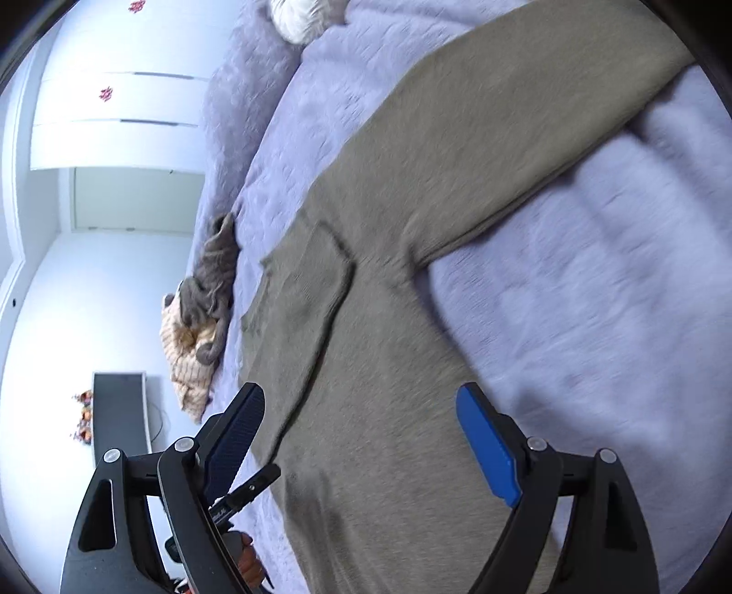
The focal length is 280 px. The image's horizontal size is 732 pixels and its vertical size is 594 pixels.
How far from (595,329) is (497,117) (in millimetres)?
129

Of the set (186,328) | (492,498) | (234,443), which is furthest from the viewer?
(186,328)

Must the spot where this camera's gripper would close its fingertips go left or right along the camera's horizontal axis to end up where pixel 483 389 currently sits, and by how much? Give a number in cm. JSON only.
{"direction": "right", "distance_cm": 6.8}

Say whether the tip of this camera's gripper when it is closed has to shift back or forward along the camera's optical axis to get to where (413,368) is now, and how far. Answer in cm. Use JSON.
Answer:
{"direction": "forward", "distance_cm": 5.0}

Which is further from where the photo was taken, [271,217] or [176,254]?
[176,254]

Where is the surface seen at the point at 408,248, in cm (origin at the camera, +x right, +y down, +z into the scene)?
(3.4, -4.3, 18.7)

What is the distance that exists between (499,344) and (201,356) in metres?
0.68

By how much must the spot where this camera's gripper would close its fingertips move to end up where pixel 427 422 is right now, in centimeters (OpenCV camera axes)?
(4.2, 3.5, 3.6)

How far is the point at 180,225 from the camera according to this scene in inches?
103.37

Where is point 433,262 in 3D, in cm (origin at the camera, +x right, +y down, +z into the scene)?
(4.8, -3.1, 17.6)

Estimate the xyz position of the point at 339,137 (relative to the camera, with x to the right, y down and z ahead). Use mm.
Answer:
(-22, -188, 263)

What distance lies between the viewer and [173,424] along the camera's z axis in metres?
1.45

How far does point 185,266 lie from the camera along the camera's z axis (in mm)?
2473

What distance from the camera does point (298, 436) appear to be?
313mm

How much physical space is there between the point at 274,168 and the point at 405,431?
46.8 centimetres

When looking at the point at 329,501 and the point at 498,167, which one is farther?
the point at 329,501

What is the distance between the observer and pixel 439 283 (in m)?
0.17

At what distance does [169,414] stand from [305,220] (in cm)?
186.7

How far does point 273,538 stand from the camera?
1.355ft

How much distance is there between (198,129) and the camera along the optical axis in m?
1.50

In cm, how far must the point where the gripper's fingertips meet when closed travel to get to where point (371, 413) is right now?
9.3

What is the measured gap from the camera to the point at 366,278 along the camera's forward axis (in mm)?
220

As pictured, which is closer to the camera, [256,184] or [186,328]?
[256,184]

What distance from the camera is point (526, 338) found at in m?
0.12

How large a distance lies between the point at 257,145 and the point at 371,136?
19.75 inches

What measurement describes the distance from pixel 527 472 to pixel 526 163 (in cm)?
14.2

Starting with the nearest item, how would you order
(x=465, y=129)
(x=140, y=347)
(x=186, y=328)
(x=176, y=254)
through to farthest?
(x=465, y=129) → (x=186, y=328) → (x=140, y=347) → (x=176, y=254)
